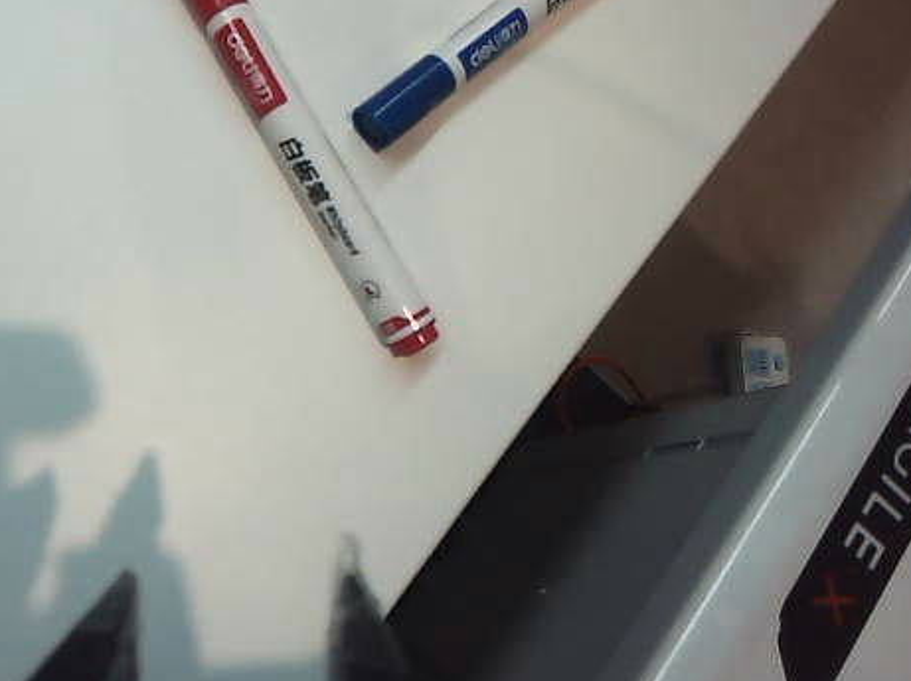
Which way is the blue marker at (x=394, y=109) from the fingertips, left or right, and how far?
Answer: Right 1.1 inches
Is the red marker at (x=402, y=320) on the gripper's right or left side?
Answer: Right
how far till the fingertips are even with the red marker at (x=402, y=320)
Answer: 5.8 inches
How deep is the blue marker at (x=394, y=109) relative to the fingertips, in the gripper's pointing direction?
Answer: 7.4 inches
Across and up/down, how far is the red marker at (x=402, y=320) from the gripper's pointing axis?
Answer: Right 1.2 inches, then down 2.4 inches
